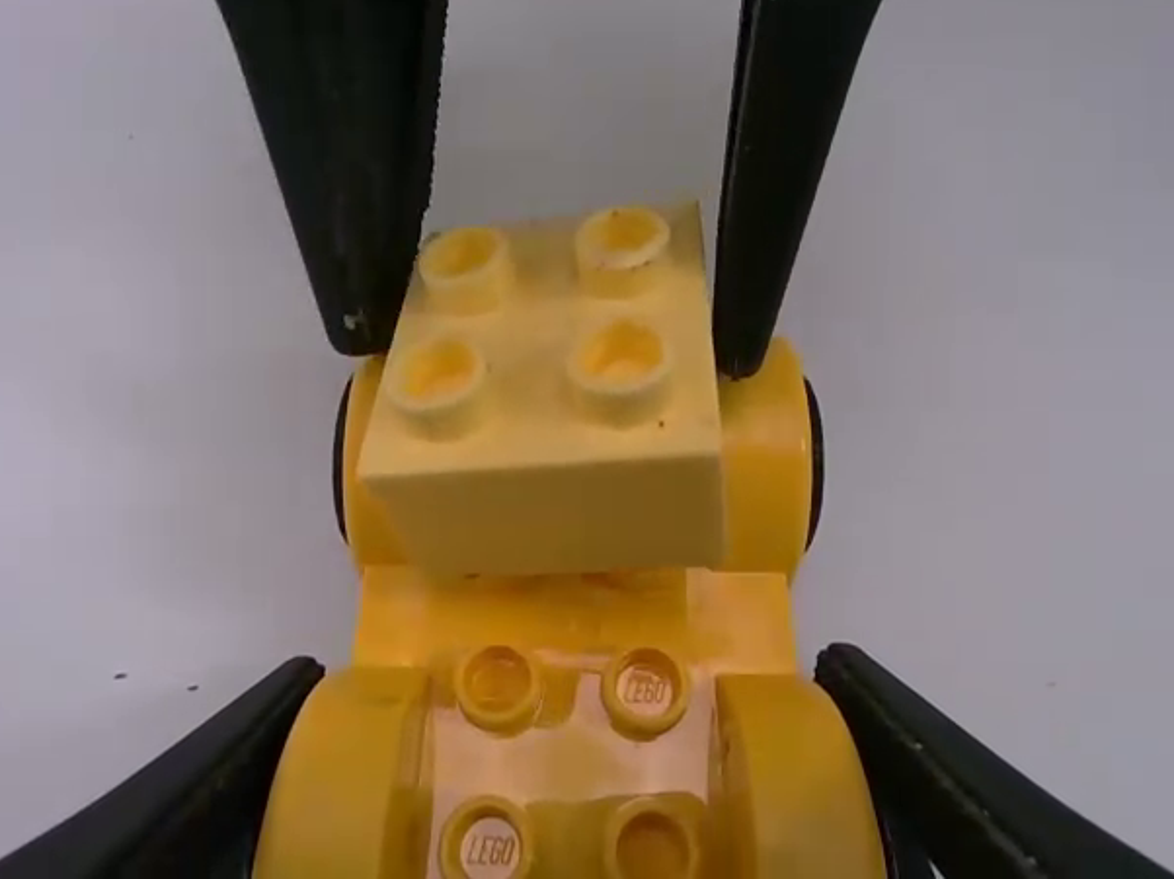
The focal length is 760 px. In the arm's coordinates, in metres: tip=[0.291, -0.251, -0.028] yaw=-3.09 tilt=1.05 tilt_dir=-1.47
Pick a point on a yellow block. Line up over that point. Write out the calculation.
Yellow block: at (543, 439)
Going straight down, the gripper lands at: (570, 694)
Gap right in the picture ≈ 0.001 m
Gap up in the picture ≈ 0.012 m
Picture right, in the arm's axes = (cos(yaw), sin(yaw)) = (cos(-3.09), sin(-3.09)) = (-0.999, -0.052)
Picture up, in the arm's axes = (-sin(yaw), cos(yaw)) = (0.052, -0.999)
Move = gap right × picture right + gap up × picture up = 0.001 × (-0.999, -0.052) + 0.012 × (0.052, -0.999) = (0.000, -0.012) m
Goal = tip + move = (0.291, -0.251) + (0.000, -0.012) = (0.291, -0.263) m
Distance to move = √(0.000² + (-0.012)²) = 0.012 m
Lined up to begin with (within 0.02 m)? 0.012 < 0.02, so yes
